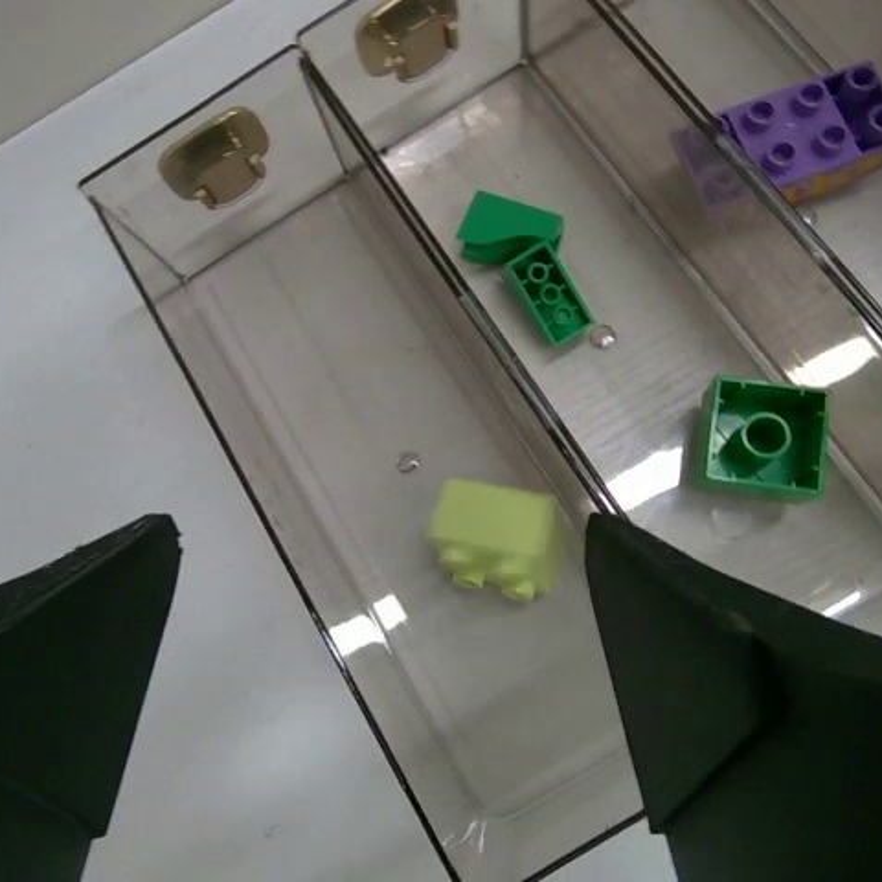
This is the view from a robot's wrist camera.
- Suppose the green brick located at (x=763, y=430) and the yellow-green lego located at (x=495, y=533) trade spots. Would the green brick located at (x=763, y=430) then be the one farther left in the image?
- Yes
- Drawing a vertical line through the green brick located at (x=763, y=430), how many of the yellow-green lego located at (x=495, y=533) and the green brick located at (x=763, y=430) lie strictly to its right in the picture: none or one?
- None
